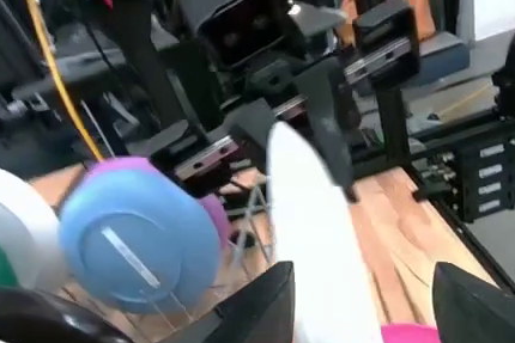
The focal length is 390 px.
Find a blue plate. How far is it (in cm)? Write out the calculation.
Location: (137, 233)
Opposite edges: (61, 242), (218, 242)
Apparent span = 218 − 61 = 157 px
Actual span ≈ 17.9 cm
Distance = focal length × actual span ÷ apparent span = 390 × 17.9 ÷ 157 = 44.5 cm
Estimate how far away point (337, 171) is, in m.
0.208
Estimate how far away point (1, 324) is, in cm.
24.9
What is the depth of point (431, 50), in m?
1.413
